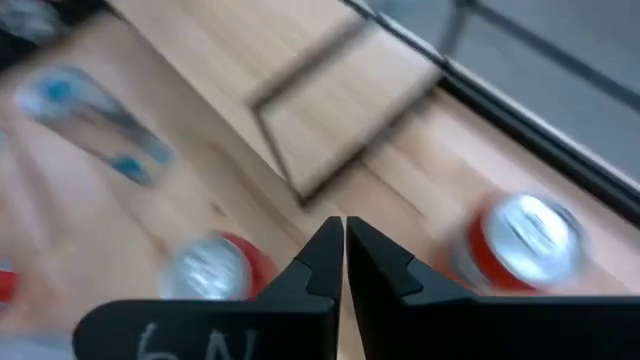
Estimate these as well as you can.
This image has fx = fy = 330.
(1) Say which is more distant from the camera: point (319,139) or point (146,115).
Solution: point (146,115)
(2) Does the gap between the lens and point (262,172) exceed 10 cm? Answer yes or no.
Solution: Yes.
(3) Verify: point (88,226) has smaller depth from the camera than point (69,138). Answer yes or no.
Solution: No.
(4) Estimate how far from the lens point (211,274) is. Measure in centimetres.
Solution: 19.3
